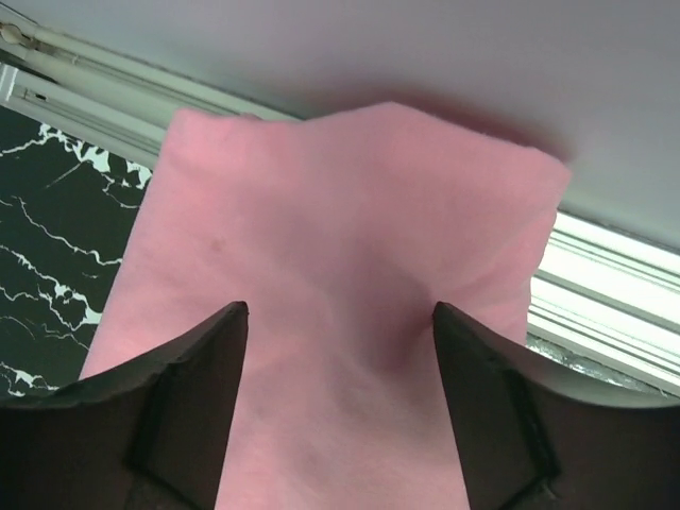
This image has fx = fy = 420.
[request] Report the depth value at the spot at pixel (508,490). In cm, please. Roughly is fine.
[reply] Roughly 8 centimeters.
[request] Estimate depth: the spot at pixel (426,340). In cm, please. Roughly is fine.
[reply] Roughly 16 centimeters.
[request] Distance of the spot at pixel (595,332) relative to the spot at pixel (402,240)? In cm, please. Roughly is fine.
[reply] Roughly 10 centimeters.
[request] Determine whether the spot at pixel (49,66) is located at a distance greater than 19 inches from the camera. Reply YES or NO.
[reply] NO.
